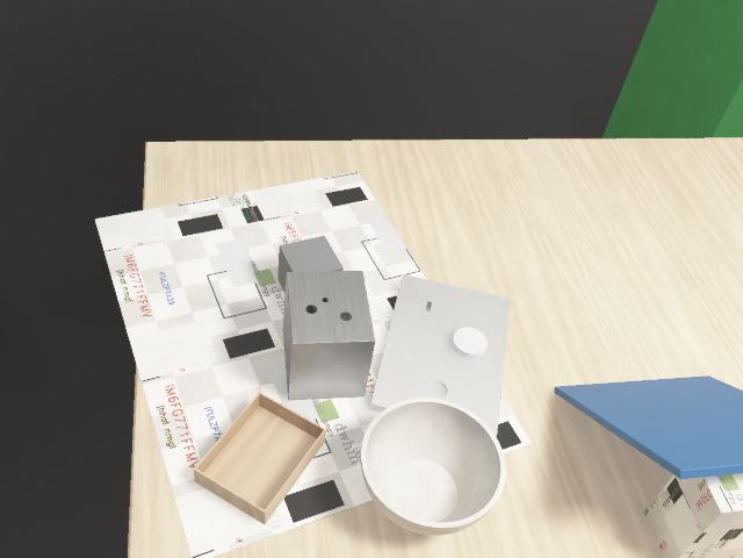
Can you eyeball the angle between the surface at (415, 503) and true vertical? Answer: about 90 degrees
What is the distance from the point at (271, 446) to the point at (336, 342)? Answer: about 4.0 inches
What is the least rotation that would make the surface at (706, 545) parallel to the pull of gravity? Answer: about 0 degrees
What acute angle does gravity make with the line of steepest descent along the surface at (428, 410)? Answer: about 11 degrees
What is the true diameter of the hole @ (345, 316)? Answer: about 0.4 inches
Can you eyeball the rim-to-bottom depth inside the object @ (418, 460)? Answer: about 1.9 inches
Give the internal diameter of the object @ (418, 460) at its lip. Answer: about 4.0 inches
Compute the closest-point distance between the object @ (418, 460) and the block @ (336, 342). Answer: about 1.8 inches
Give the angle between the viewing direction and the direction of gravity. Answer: about 44 degrees
